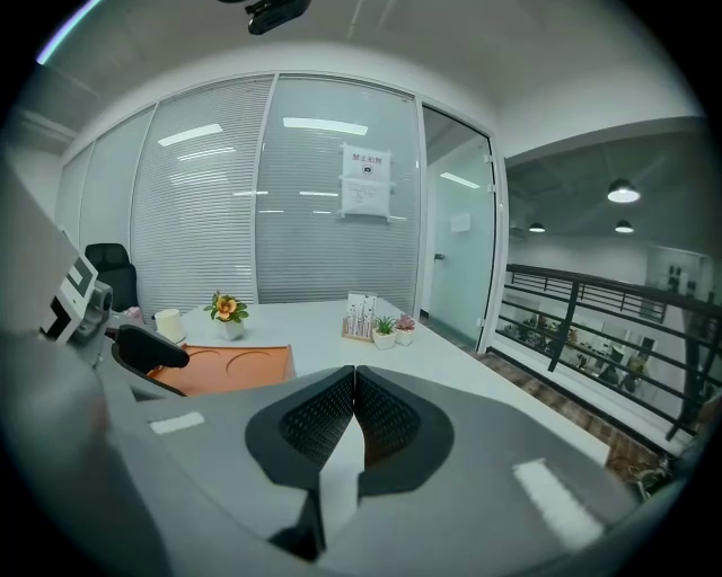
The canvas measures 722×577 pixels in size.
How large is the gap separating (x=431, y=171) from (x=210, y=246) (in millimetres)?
2557

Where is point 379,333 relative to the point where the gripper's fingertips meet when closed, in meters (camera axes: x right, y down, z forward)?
(0.060, 0.072, 0.330)

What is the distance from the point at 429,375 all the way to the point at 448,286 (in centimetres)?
187.7

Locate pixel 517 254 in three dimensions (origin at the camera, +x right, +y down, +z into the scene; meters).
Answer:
(4.329, -0.861, 3.668)

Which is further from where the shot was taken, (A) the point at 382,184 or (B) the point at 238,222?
(A) the point at 382,184

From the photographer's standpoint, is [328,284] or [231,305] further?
[328,284]

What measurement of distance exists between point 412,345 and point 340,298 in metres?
0.69

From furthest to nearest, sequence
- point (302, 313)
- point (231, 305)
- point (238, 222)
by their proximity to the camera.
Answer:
point (238, 222) → point (302, 313) → point (231, 305)

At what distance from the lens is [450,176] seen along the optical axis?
170.2cm

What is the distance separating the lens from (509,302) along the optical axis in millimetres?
1453

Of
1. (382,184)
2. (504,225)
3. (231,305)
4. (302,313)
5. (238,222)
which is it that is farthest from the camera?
(504,225)

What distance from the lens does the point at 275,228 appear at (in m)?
0.90

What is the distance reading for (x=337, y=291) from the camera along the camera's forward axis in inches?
41.73

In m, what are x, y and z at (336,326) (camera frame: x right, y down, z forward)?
(-0.078, 0.140, 0.571)

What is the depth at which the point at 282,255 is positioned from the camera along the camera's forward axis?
0.94 m

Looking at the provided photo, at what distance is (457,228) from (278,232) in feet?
5.99

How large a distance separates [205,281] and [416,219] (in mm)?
1427

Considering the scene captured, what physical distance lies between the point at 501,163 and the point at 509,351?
73.86 inches

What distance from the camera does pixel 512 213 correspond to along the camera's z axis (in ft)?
9.81

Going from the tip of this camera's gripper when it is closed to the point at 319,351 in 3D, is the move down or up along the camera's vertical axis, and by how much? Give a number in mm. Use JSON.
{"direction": "down", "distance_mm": 115}

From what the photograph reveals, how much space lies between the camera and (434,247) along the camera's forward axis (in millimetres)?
2119

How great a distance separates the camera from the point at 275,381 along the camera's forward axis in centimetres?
21.5

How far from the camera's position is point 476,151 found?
1302 millimetres

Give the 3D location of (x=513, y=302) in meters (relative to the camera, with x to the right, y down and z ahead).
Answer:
(1.691, 0.189, 1.493)

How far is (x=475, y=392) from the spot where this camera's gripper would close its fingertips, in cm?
31.0

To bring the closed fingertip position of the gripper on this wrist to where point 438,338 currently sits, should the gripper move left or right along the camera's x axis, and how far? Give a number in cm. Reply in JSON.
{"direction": "right", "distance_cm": 24.5}

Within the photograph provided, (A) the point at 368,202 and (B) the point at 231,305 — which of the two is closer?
(B) the point at 231,305
